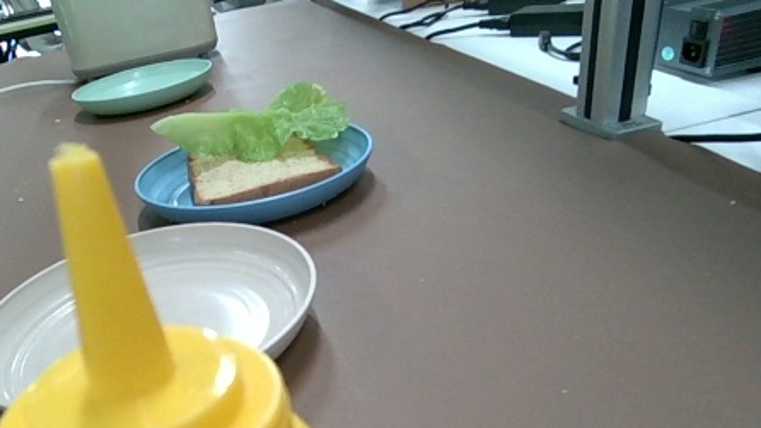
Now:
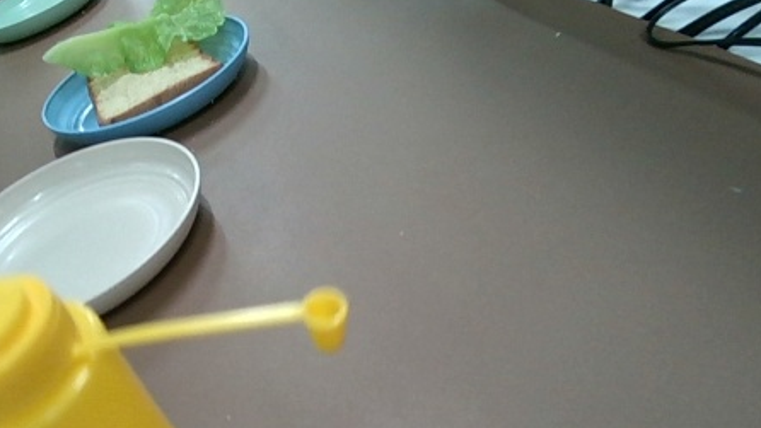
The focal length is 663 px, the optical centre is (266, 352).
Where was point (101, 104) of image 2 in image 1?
[201, 185]
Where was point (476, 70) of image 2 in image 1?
[636, 223]
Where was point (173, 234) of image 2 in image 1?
[280, 336]
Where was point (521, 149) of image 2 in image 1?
[709, 318]
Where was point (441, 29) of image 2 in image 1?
[586, 176]
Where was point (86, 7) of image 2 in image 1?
[190, 97]
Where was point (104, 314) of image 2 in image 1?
hidden
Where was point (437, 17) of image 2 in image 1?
[581, 164]
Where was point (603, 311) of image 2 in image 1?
out of view
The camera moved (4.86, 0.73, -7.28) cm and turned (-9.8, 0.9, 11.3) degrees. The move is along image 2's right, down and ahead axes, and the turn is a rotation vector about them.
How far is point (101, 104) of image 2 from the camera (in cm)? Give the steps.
Same point in image 1: (201, 185)
Lens distortion: small
Corrected for the turn = (201, 185) rotated by (9.8, -0.9, -11.3) degrees = (141, 76)
Shift in x = 141 − 101 = 40 px
Pixels from centre = 141 − 266 = -125 px
Depth = (focal length × move right − pixels from centre × move ahead) / shift = (663 × 4.86 − (-125) × (-7.28)) / 40 = (3222.18 − 910) / 40 = 2312.18 / 40 = 57.8 cm
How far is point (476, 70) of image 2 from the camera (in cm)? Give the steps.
Same point in image 1: (636, 223)
Lens distortion: small
Corrected for the turn = (636, 223) rotated by (9.8, -0.9, -11.3) degrees = (599, 28)
Shift in x = 599 − 476 = 123 px
Pixels from centre = 599 − 266 = 333 px
Depth = (focal length × move right − pixels from centre × move ahead) / shift = (663 × 4.86 − 333 × (-7.28)) / 123 = (3222.18 − (-2424.24)) / 123 = 5646.42 / 123 = 45.9 cm
